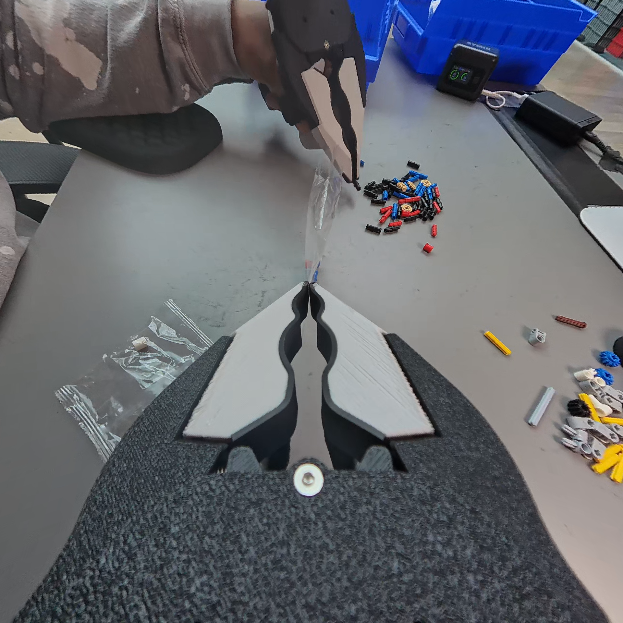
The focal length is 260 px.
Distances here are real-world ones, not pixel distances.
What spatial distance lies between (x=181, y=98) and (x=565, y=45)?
0.67 metres

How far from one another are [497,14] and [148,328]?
68.7 cm

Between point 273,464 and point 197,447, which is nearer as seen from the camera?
point 197,447

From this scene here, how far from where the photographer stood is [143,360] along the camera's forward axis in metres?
0.18

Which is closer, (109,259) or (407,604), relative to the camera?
(407,604)

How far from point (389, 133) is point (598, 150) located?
0.35 m

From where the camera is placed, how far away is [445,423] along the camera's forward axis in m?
0.07

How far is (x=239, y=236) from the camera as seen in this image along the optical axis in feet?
0.82

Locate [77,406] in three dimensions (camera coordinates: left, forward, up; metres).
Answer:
(0.148, 0.166, -0.060)

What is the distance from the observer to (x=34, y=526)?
0.14 metres

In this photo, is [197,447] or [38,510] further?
[38,510]

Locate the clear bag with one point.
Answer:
(320, 215)

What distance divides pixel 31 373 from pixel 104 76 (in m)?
0.30

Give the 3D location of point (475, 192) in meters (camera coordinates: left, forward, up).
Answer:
(-0.205, 0.328, 0.150)

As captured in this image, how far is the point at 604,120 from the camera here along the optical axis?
220.8 centimetres

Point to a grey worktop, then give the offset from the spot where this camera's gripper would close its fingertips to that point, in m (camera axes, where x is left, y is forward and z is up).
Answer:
(168, 236), offset (0.131, 0.087, 0.055)

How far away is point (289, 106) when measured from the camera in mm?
256

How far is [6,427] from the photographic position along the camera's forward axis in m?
0.16

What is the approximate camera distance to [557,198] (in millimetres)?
340
